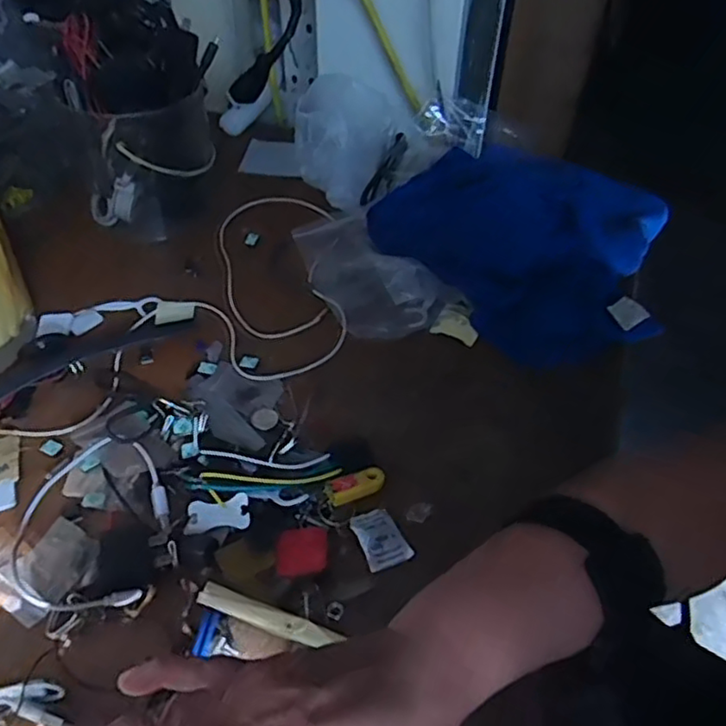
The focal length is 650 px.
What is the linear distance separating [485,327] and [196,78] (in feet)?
1.08

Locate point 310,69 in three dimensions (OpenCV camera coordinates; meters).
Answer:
(-0.061, -0.341, 0.760)

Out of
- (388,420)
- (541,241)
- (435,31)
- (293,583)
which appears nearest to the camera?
(293,583)

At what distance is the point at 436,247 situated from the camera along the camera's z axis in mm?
536

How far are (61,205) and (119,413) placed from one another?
0.27m

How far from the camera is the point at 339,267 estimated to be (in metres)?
0.57

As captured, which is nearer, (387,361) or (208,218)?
(387,361)

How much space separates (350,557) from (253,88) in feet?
1.70

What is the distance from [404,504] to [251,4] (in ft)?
1.90

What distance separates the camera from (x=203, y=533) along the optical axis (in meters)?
0.40

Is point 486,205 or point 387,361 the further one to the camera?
point 486,205

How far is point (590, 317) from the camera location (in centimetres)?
51.3

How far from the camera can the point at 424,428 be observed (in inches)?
18.51

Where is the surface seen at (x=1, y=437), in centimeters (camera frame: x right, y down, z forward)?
(-25.0, 5.1, 45.2)

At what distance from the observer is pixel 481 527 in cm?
41.4

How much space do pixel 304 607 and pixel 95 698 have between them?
0.385 feet

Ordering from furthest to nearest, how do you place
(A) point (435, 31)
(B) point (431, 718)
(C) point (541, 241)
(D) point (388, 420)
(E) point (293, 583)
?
(A) point (435, 31) > (C) point (541, 241) > (D) point (388, 420) > (E) point (293, 583) > (B) point (431, 718)

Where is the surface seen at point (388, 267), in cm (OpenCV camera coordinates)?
(2.0, -7.7, 52.7)

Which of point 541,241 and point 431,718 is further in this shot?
point 541,241

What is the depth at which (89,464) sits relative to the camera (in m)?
0.43

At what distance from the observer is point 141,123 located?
53.9 cm

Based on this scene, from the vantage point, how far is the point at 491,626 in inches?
10.90

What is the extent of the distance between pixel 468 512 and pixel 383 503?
55 millimetres
